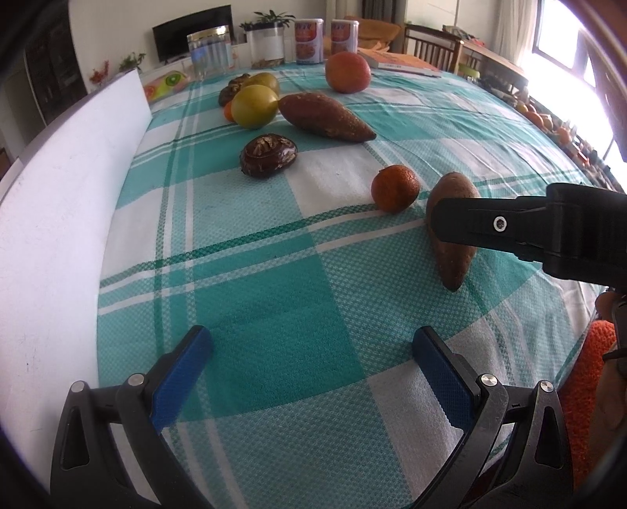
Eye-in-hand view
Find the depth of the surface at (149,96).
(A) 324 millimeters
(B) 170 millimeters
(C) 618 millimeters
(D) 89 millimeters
A
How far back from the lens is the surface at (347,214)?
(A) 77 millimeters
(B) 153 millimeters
B
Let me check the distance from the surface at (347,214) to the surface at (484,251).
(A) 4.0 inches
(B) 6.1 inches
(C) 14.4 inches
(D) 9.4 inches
A
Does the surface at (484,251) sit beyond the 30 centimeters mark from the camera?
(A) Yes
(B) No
B
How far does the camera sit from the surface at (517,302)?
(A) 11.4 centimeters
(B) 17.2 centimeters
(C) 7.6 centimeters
A
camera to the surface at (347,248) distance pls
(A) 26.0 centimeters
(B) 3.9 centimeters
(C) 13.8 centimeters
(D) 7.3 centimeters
C
